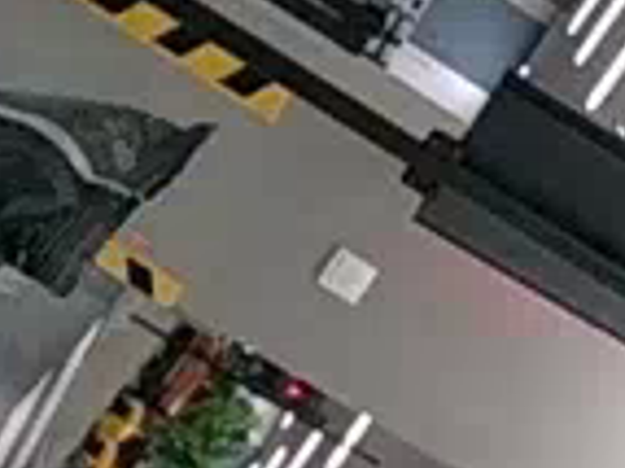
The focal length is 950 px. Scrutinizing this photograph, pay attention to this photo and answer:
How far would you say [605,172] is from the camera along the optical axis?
1657 millimetres

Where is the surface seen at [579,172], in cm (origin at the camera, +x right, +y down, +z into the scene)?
(48.0, -11.1, 165.4)

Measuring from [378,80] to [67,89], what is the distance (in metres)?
0.892

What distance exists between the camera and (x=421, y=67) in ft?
43.446

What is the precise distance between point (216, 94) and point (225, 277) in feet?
1.604

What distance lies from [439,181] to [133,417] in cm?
807.1

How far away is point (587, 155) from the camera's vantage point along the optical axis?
1.657m

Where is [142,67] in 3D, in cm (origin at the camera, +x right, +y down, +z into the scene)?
(-41.9, -42.0, 246.1)

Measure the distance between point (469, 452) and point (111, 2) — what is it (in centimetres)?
151.1

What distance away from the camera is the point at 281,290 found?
2563mm

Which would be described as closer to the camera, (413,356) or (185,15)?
(185,15)

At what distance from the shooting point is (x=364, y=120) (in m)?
1.617

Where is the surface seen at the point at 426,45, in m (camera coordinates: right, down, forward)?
(1.618, -2.652, 13.200)

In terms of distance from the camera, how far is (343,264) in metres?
2.514

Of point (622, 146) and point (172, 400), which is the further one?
point (172, 400)

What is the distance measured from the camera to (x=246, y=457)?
31.294 feet

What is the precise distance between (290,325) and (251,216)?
0.316m

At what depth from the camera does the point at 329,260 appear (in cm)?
251.8

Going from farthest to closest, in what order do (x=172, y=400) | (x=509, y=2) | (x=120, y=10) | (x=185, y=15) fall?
(x=509, y=2) > (x=172, y=400) > (x=120, y=10) > (x=185, y=15)

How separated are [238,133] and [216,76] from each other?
15.2 cm

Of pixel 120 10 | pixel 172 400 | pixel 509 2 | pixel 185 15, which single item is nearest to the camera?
pixel 185 15

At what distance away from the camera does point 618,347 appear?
2.441 meters

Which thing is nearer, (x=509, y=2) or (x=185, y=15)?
(x=185, y=15)
